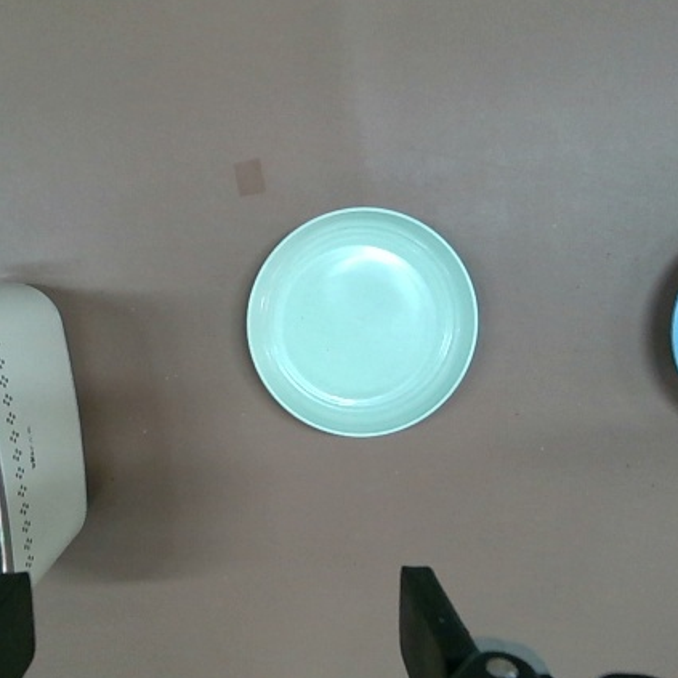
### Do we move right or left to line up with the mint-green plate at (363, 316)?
right

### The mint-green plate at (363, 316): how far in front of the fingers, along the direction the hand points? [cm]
39.4

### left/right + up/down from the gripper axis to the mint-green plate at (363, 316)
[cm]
10.1 to the right / 5.6 up

